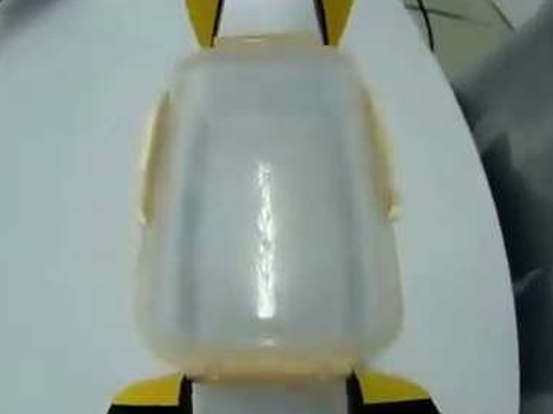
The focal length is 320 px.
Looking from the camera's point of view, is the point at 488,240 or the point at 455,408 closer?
the point at 455,408

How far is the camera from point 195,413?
0.159 meters

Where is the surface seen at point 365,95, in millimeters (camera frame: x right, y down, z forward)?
(76, -96, 255)

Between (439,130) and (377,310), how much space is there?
16.2 centimetres

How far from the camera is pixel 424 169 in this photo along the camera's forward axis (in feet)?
0.747

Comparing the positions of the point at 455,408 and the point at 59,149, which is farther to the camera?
the point at 59,149

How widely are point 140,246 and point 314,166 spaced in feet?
0.434

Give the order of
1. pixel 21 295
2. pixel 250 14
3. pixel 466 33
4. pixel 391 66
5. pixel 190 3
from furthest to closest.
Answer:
pixel 466 33 > pixel 250 14 > pixel 391 66 > pixel 21 295 > pixel 190 3

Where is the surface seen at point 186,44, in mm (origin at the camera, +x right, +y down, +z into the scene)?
(-89, -165, 284)

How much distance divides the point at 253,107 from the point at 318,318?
0.542ft

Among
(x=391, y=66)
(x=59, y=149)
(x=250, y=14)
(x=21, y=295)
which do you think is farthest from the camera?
(x=250, y=14)

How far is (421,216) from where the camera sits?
0.212 metres

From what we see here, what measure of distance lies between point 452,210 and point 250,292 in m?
0.158

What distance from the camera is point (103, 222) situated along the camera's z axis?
0.681 ft

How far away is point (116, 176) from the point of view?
0.222 meters

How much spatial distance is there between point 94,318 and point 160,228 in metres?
0.078

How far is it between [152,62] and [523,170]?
0.363m

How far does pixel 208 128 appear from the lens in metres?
0.237

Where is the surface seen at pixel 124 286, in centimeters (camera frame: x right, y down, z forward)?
(-10.0, 5.2, 19.0)

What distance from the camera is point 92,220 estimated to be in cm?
20.8

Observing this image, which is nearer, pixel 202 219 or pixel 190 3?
pixel 190 3

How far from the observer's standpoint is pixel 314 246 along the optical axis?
20.3 cm

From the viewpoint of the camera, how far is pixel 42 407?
150 millimetres
